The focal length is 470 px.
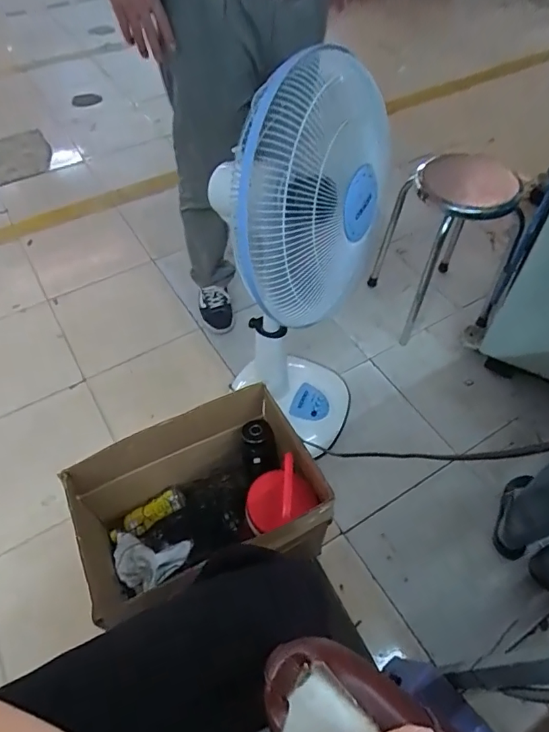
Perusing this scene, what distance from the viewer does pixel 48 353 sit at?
61.55 inches

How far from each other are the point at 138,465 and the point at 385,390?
2.681ft

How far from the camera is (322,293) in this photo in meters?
0.861

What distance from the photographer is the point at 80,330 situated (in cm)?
161.0

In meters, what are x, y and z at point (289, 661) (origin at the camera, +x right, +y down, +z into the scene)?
(0.009, 0.171, 0.275)

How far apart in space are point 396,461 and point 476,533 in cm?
25.6

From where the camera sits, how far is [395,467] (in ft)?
4.230

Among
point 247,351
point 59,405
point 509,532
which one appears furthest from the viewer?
point 247,351

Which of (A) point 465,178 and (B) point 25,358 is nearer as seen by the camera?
(A) point 465,178

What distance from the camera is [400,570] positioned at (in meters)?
1.162

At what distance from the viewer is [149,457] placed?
1051 millimetres

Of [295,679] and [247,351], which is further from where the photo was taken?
[247,351]

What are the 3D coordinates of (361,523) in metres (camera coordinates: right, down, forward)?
(0.224, 0.407, 1.227)

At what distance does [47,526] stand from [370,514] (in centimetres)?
83.4

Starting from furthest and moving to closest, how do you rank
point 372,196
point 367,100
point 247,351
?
point 247,351, point 372,196, point 367,100

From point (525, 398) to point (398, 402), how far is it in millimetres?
372

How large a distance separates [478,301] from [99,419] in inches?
52.23

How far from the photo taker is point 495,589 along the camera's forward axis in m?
1.111

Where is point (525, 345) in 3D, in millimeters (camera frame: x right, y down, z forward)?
(705, -58, 1333)

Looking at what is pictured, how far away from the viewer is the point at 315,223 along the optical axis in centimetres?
70.2

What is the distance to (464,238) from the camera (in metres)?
1.835

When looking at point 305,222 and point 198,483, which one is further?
point 198,483

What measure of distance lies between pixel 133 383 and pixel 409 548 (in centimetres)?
95.0
